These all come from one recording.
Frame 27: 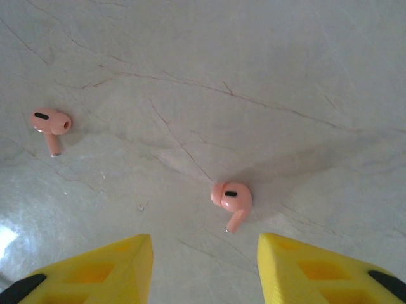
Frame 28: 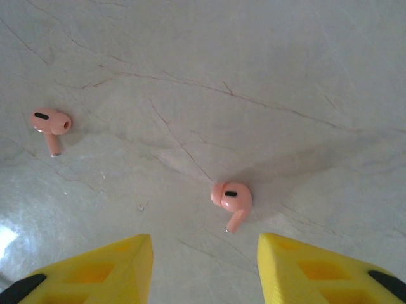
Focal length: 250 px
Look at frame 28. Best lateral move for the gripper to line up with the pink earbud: left.
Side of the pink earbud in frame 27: left.
